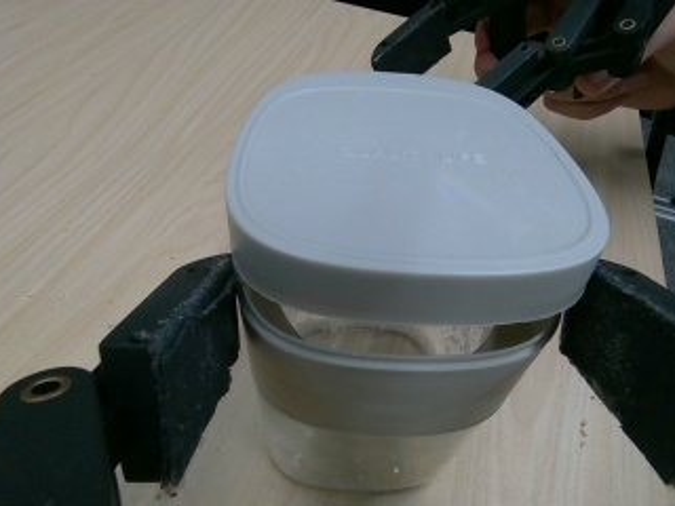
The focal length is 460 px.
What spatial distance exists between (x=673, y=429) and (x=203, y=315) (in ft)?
0.249

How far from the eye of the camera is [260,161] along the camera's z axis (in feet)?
0.264

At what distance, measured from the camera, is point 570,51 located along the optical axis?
15.1cm

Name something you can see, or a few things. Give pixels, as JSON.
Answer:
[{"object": "lidded grey-and-clear plastic jar", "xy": [410, 275]}]

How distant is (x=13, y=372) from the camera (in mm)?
189

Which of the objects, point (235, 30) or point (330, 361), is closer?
point (330, 361)

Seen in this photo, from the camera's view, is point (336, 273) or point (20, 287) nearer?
point (336, 273)

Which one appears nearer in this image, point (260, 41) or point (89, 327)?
point (89, 327)

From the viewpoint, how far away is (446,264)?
0.066 m

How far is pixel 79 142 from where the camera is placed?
284mm

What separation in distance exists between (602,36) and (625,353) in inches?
5.11

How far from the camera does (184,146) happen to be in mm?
286

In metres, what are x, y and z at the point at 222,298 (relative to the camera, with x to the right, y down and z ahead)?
(-0.020, 0.008, 0.083)

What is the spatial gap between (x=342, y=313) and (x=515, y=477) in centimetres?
14.2

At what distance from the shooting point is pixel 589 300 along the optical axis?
3.31 inches

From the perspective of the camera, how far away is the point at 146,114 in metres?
0.305

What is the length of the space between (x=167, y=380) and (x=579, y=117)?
0.254 m

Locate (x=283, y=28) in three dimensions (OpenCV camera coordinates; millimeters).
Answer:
(-46, -192, 393)
